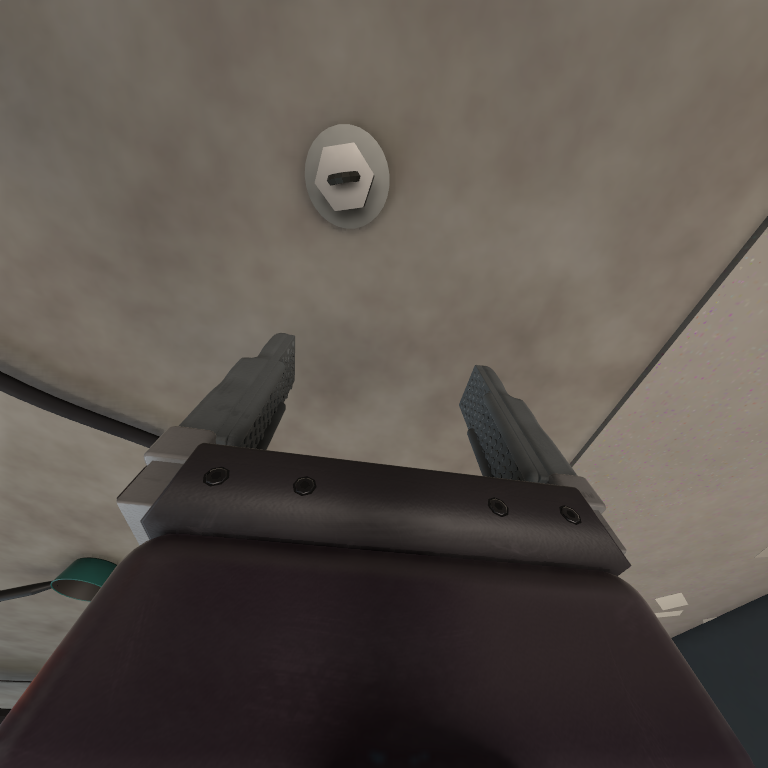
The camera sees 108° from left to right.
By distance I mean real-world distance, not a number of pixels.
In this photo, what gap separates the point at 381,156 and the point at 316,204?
7.4 cm

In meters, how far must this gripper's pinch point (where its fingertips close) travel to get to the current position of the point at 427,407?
0.282

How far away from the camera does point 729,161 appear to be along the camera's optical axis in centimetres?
26.5

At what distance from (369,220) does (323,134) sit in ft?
0.250

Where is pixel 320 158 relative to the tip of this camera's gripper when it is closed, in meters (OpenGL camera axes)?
(-0.053, 0.182, -0.080)

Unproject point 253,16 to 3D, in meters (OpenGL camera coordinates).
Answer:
(-0.100, 0.283, -0.215)

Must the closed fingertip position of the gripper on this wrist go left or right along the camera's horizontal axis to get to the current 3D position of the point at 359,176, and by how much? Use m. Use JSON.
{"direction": "left", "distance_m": 0.020}

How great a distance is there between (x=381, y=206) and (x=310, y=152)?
76mm

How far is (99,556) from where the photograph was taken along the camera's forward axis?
66.5cm

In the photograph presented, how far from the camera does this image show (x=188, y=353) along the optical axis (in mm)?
372

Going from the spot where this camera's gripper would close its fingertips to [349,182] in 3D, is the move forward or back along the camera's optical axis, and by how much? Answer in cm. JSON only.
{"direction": "forward", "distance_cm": 8.9}

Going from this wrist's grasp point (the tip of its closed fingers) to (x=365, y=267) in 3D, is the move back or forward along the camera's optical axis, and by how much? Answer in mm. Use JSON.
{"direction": "forward", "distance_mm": 161}

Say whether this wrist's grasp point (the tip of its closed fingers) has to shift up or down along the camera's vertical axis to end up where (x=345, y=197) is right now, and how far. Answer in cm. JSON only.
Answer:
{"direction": "up", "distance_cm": 16.0}

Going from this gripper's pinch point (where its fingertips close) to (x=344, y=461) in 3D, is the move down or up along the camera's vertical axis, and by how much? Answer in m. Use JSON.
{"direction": "down", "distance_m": 0.025}

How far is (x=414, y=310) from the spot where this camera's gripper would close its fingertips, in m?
0.210

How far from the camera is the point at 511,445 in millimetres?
102

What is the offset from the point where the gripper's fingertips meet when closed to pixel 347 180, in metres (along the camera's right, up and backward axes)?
(-0.030, 0.163, -0.078)

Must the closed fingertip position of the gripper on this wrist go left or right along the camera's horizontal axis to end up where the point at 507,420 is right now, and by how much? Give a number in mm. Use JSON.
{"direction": "right", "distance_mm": 50}

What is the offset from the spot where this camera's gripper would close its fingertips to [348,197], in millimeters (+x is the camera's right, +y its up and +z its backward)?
(-31, 160, -95)

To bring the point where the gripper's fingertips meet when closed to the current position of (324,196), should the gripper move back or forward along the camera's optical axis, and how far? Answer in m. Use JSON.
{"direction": "forward", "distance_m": 0.095}
